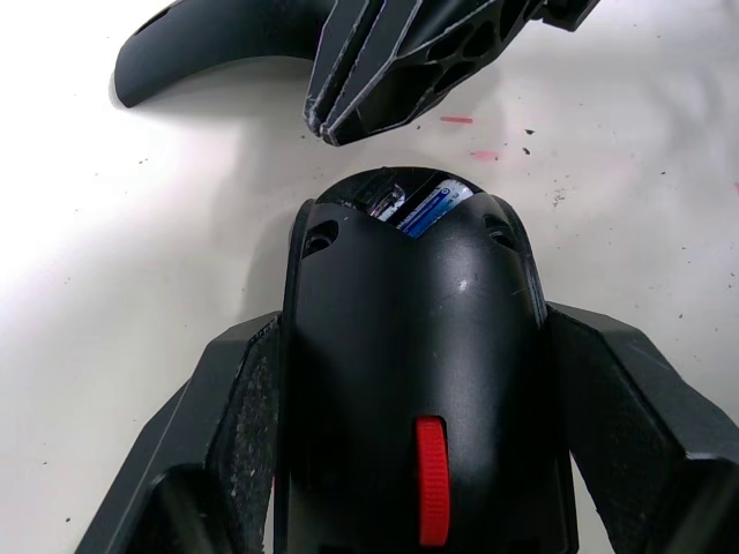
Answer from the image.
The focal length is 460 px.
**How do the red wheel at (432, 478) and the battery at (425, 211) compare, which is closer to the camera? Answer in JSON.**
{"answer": "red wheel"}

